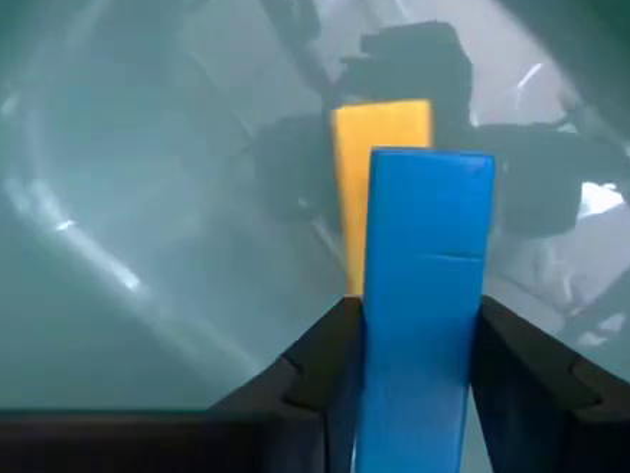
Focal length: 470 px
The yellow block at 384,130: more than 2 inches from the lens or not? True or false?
True.
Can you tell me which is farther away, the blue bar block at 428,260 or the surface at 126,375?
surface at 126,375
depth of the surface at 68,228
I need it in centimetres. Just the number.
15.6
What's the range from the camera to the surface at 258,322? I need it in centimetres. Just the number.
16.2
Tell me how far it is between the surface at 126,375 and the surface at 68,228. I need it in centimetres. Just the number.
5.0
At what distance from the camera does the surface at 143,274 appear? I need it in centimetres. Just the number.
16.0
